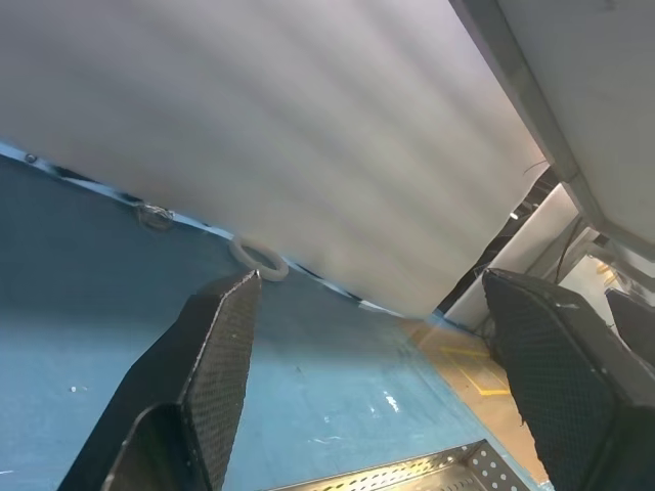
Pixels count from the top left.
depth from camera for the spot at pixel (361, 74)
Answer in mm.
547mm

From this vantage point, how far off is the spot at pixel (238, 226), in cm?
60.3cm

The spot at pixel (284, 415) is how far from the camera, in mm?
348mm

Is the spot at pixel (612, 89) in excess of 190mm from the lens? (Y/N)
Y

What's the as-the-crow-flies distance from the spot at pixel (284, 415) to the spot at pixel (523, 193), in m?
0.723m

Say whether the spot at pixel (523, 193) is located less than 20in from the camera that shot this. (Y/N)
N

